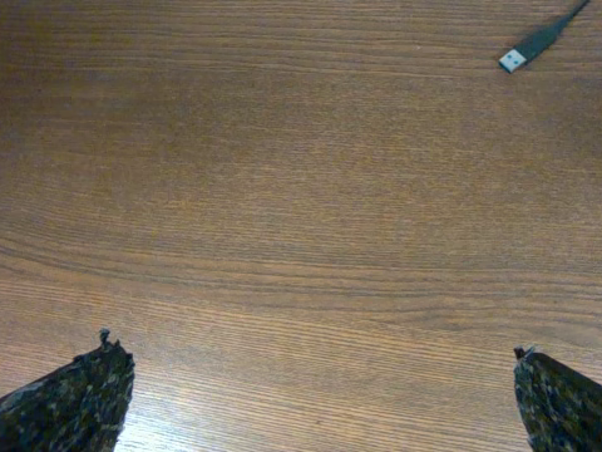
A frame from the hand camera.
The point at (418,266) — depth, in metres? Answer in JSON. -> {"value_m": 0.258}
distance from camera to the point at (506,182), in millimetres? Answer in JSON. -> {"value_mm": 252}
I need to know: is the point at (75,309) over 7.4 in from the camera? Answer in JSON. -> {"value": true}
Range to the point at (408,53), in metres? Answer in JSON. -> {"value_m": 0.282}
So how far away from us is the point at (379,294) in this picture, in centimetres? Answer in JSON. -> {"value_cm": 26.1}
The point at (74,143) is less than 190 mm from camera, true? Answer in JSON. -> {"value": false}
